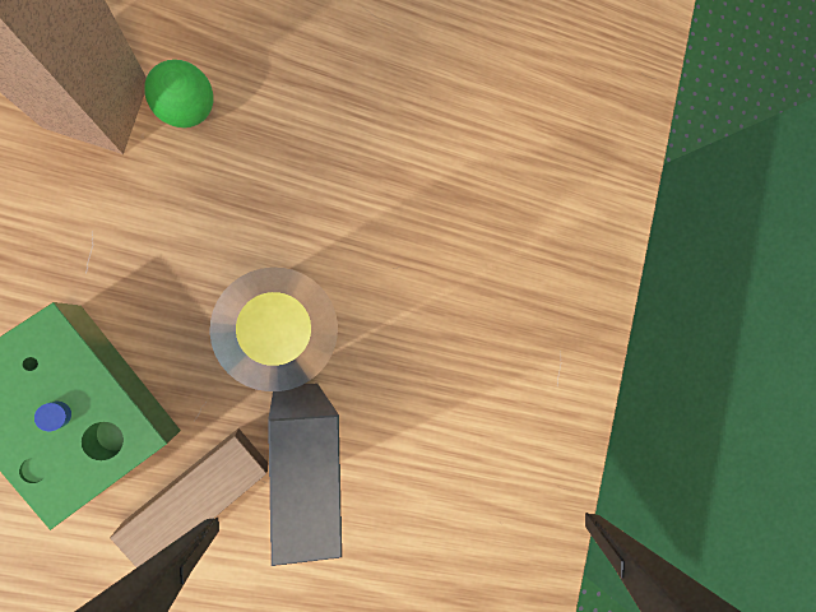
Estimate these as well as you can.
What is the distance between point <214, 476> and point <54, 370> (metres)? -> 0.106
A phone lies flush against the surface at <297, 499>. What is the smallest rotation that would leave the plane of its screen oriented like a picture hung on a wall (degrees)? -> 90
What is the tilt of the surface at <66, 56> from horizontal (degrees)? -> 90
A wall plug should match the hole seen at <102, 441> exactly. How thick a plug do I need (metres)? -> 0.021
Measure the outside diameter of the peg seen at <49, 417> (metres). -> 0.015
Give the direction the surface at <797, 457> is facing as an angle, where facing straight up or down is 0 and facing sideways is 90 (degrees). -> 90
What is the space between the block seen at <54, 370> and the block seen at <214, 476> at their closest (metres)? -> 0.022
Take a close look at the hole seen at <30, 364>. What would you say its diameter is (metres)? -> 0.008
